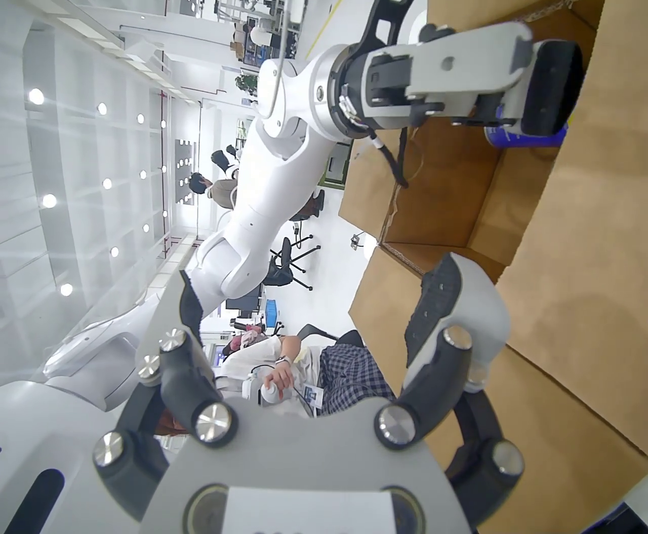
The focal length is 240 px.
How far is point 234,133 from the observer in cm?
536.3

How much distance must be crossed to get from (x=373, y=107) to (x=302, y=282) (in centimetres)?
302.7

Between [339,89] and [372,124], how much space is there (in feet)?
0.12

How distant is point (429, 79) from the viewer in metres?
0.10

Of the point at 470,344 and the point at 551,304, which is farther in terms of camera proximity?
the point at 551,304

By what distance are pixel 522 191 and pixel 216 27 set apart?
585.6 cm

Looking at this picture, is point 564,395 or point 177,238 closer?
point 564,395

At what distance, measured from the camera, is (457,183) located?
331 millimetres

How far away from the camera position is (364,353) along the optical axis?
0.82 m

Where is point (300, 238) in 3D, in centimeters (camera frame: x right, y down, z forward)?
(-18.0, -30.8, 345.3)

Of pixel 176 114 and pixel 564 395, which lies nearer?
pixel 564 395

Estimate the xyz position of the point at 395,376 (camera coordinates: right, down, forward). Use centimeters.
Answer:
(9.2, 13.0, 26.4)

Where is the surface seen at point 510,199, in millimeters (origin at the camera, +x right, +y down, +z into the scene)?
(267, -82, 307)

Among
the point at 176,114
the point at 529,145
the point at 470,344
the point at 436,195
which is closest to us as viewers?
the point at 470,344

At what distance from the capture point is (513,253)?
0.993 ft

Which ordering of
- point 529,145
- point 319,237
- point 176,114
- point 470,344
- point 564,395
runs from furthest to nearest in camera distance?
point 176,114 > point 319,237 > point 529,145 > point 564,395 > point 470,344

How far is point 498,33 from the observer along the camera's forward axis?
0.07 meters

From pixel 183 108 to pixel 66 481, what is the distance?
6.73 m

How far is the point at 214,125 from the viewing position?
5.31 meters

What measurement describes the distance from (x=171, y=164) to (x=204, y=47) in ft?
8.11

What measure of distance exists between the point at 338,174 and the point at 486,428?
1.72 metres

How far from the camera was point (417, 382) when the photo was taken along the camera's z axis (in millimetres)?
66

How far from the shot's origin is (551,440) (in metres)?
0.13
